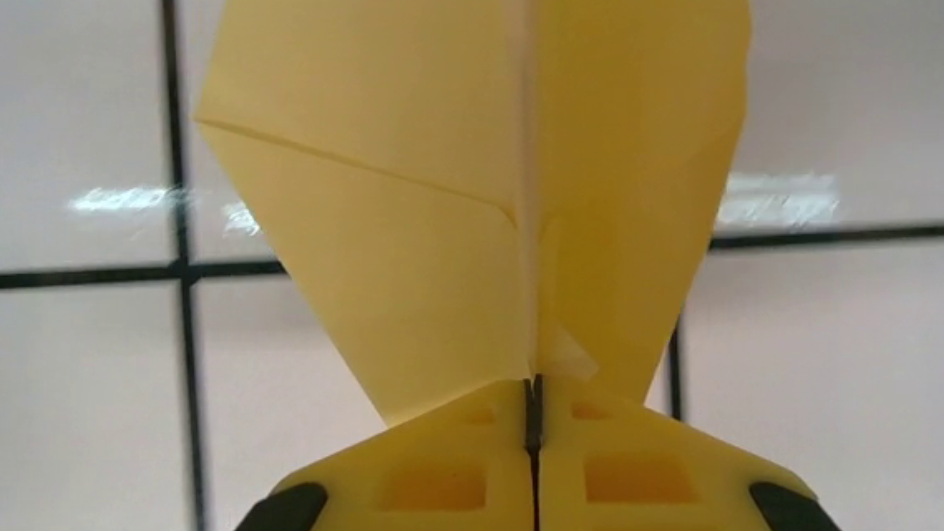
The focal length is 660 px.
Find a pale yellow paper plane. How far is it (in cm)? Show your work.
Position in the image: (475, 100)
Edges: (232, 180), (729, 159)
Span in pixels = √((729 - 232)² + (180 - 159)²) = 497 px
Actual span ≈ 10.1 cm
Depth = focal length × actual span / span in pixels = 660 × 10.1 / 497 = 13.4 cm
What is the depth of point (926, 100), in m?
0.138
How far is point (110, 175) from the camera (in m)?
0.132
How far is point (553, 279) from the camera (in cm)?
13.0
